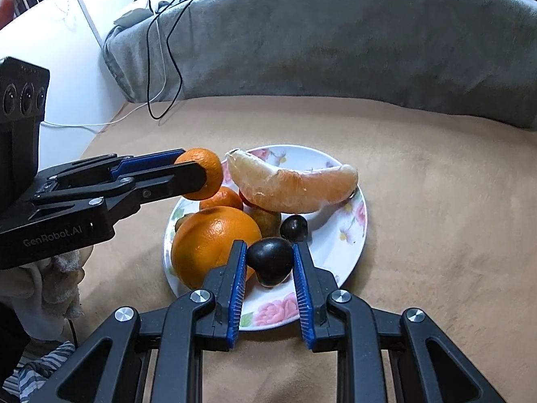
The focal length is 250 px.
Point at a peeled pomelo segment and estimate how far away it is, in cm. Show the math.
Position in the image: (268, 186)
Opposite edges: (231, 176), (351, 193)
Span in pixels = √((351 - 231)² + (193 - 176)²) = 121 px
True span ≈ 9.9 cm
Depth = focal length × true span / span in pixels = 250 × 9.9 / 121 = 20.5 cm
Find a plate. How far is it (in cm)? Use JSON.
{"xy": [337, 228], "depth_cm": 18.9}
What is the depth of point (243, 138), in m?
0.33
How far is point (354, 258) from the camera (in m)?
0.15
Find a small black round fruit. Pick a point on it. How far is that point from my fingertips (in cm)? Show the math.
Where the fingertips would meet: pixel (268, 254), depth ≈ 12.9 cm
Small black round fruit: pixel (270, 256), depth ≈ 11.1 cm
Ahead = object depth - fingertip depth = 11.1 - 12.9 = -1.8 cm
Right of the fingertips ≈ 0.1 cm
Down from the fingertips ≈ -0.5 cm
Distance = √(ahead² + right² + down²) = √((-1.8)² + 0.1² + (-0.5)²) = 1.9 cm
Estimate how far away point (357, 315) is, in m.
0.07
